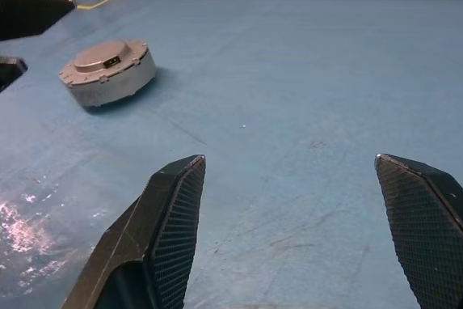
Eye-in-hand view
For a 170 mm opening, is the motor housing narrow enough?
=> Yes
Distance of the motor housing from the lens? Answer in millimeters.
=> 321
